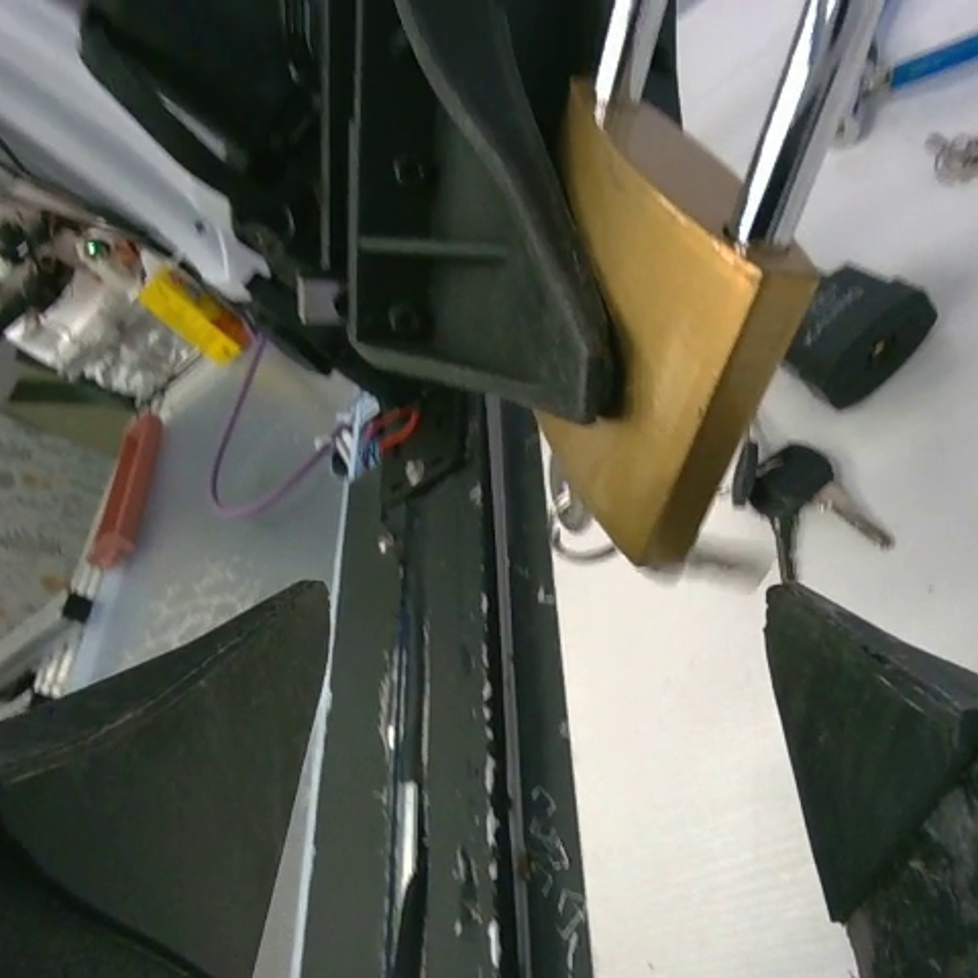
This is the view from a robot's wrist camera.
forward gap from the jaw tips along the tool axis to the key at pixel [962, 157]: 26.8cm
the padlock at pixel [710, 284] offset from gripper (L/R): Right by 2.0cm
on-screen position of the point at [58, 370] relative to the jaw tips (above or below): Above
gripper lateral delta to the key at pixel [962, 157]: Right by 18.7cm
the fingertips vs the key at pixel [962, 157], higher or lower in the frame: Lower
